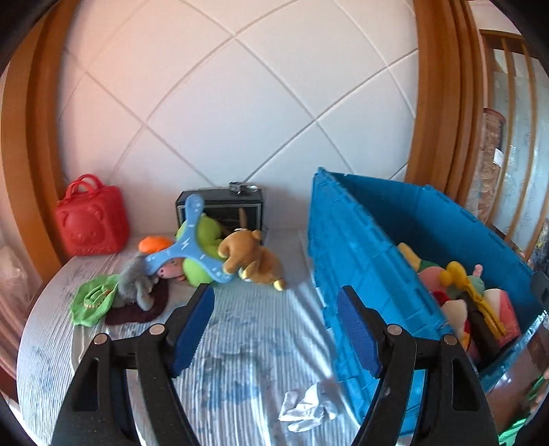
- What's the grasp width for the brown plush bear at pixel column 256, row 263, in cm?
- 10.8 centimeters
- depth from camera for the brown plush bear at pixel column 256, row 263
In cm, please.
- 48.6 centimeters
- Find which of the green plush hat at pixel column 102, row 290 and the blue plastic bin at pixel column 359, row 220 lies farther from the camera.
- the green plush hat
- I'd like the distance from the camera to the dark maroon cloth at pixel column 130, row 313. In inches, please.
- 16.0 inches
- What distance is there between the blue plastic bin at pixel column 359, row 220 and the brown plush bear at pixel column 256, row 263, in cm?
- 27.4 centimeters
